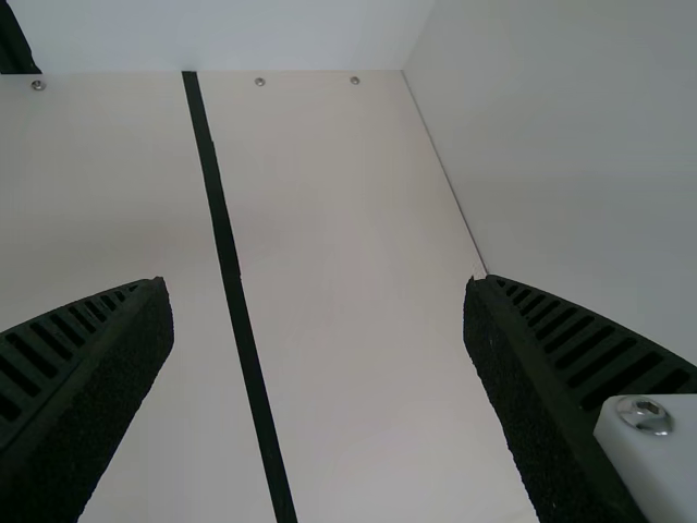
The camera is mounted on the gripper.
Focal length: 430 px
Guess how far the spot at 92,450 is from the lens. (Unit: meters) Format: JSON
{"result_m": 0.076}

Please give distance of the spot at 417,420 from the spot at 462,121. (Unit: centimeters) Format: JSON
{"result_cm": 37.1}

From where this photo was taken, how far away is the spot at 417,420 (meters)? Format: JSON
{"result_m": 0.449}

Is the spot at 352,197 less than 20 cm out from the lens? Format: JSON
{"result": false}

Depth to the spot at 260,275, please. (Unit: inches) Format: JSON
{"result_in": 18.5}

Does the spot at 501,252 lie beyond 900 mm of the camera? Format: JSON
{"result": false}

